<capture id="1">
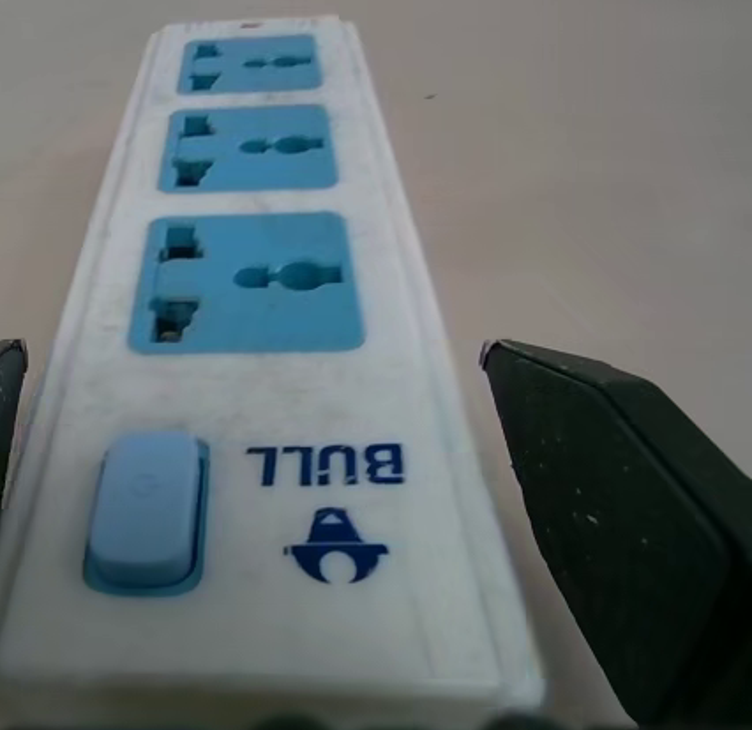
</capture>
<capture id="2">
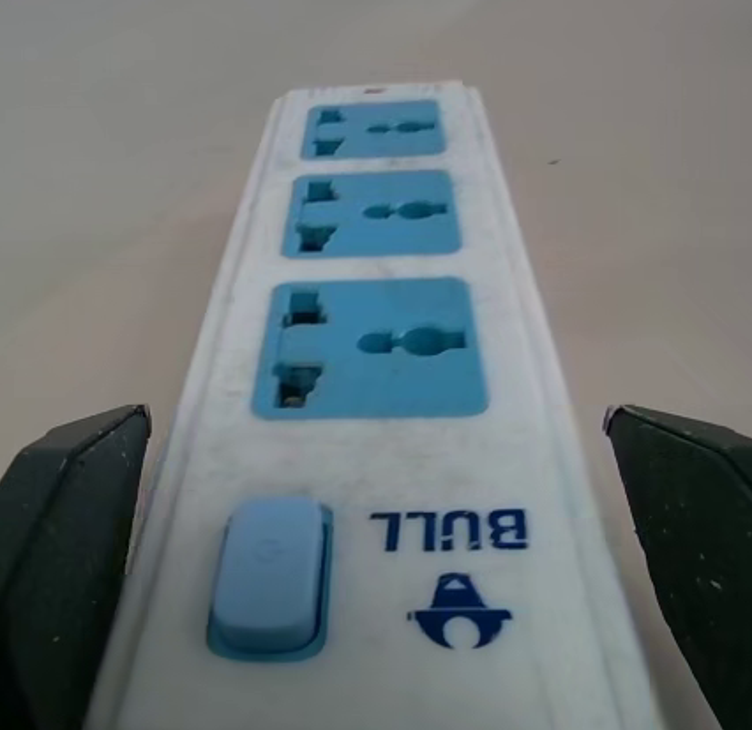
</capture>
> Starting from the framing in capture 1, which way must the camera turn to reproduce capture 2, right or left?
Left
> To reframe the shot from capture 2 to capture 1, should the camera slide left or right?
Right
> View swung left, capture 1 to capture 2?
Yes
